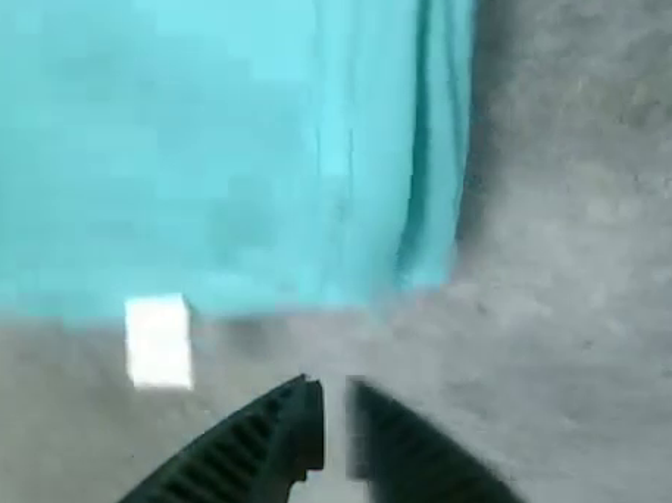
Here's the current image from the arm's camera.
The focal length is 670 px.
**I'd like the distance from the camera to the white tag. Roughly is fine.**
Looks like 7 in.

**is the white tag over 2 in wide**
nope

